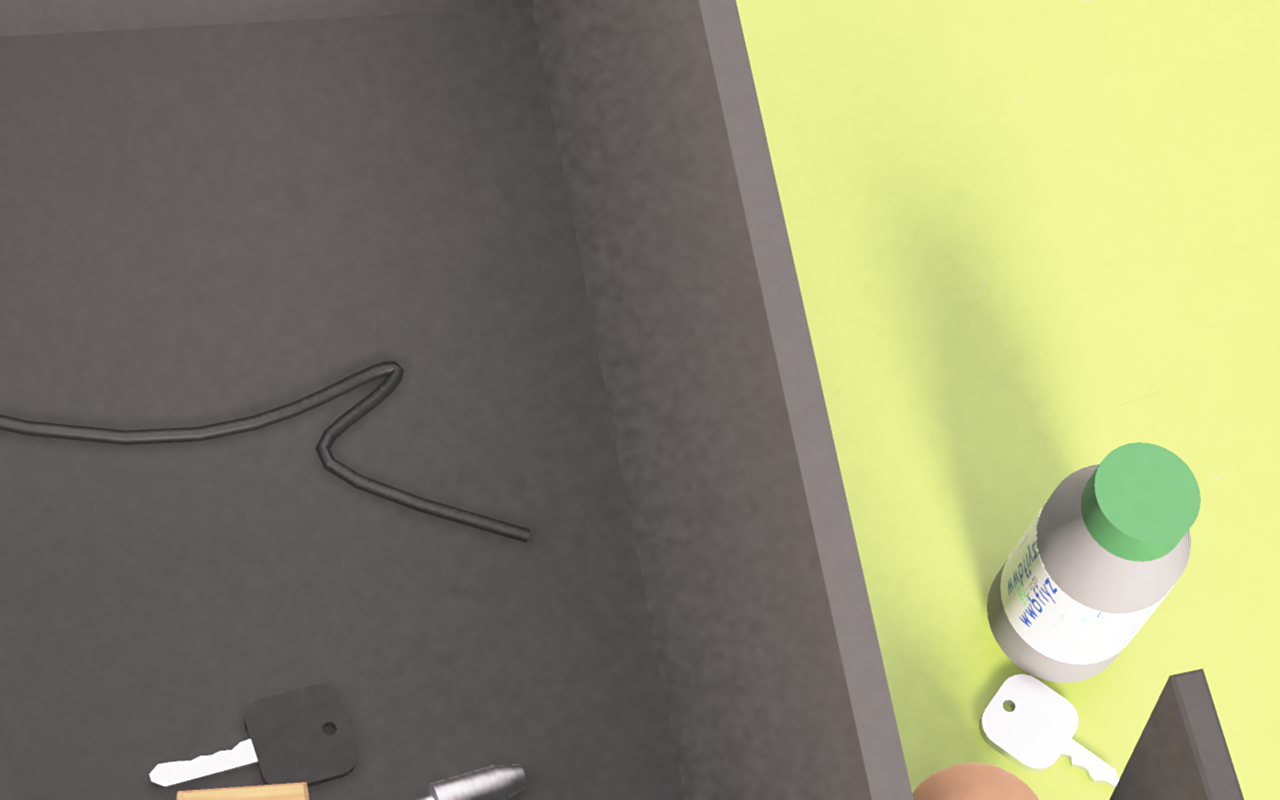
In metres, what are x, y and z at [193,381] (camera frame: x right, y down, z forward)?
(-0.128, -0.005, 1.005)

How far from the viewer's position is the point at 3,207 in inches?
40.12

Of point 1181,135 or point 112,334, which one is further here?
point 1181,135

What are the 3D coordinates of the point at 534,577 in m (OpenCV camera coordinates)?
(-0.030, 0.051, 0.997)

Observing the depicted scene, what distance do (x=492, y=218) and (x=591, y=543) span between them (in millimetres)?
109

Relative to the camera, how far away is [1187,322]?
3.540 feet

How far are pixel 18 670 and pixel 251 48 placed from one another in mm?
213

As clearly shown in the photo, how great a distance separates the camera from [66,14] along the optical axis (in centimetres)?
104.0

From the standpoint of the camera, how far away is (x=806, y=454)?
841 mm

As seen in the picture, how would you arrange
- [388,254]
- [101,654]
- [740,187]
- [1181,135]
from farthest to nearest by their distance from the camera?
[1181,135] → [388,254] → [101,654] → [740,187]

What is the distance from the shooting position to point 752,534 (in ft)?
2.904

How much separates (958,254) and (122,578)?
0.278m

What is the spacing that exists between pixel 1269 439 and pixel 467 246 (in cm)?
25.1

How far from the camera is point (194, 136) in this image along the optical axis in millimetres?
1041

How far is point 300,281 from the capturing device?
1.026 meters

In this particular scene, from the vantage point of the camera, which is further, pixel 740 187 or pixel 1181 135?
pixel 1181 135

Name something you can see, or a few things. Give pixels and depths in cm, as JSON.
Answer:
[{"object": "key", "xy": [280, 743], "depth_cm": 95.8}]

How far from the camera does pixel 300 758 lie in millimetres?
957
